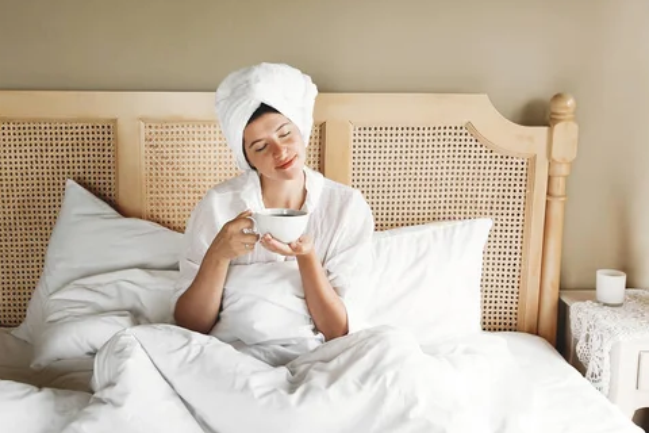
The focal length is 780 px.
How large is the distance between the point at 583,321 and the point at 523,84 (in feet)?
2.42

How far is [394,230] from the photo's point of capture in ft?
7.41

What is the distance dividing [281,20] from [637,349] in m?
1.36

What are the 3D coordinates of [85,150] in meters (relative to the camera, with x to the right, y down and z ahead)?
(-0.71, -0.19, 2.29)

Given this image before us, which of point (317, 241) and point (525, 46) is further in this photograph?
point (525, 46)

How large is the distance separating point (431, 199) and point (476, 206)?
5.4 inches

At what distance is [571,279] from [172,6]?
1506 mm

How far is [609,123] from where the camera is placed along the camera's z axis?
242 centimetres

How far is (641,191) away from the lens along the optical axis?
2450 mm

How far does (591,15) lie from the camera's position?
2.37 meters

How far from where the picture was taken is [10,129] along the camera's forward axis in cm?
226

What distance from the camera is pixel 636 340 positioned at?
80.7 inches

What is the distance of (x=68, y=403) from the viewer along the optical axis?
1.53 m

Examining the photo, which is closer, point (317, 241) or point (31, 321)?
point (317, 241)

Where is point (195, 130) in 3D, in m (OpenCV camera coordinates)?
(-0.38, -0.25, 2.28)

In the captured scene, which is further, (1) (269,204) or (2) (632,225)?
(2) (632,225)

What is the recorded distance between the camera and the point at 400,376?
1403 millimetres

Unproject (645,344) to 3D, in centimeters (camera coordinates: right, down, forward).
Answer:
(85, 34, 205)

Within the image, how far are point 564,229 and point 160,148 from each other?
128cm

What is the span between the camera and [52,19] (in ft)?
7.52

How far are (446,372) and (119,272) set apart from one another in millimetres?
1009
